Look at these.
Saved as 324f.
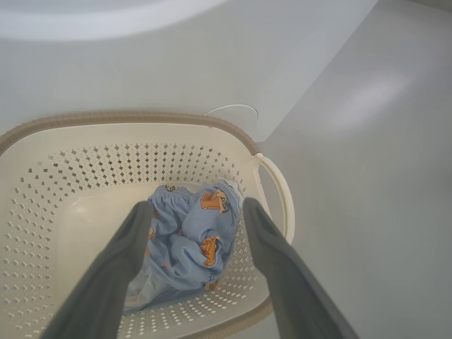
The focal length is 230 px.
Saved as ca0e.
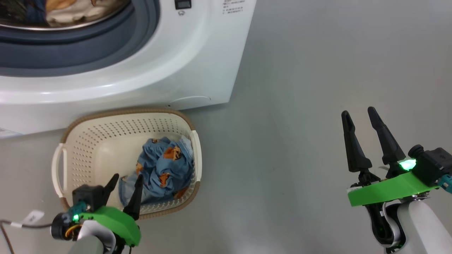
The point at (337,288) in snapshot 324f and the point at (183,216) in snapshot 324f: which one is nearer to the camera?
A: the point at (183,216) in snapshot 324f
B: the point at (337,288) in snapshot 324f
A

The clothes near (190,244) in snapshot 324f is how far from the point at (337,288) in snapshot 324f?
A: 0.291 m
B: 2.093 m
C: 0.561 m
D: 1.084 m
A

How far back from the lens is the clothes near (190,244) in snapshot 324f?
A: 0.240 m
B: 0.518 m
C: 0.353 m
A

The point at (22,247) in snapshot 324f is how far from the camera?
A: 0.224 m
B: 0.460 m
A

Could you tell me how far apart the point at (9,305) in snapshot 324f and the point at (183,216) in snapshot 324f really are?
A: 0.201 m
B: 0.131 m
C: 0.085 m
A

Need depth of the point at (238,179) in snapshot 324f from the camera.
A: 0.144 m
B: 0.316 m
B

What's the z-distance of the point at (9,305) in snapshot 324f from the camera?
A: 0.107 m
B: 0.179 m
B

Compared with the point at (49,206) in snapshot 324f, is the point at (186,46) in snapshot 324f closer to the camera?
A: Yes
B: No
A

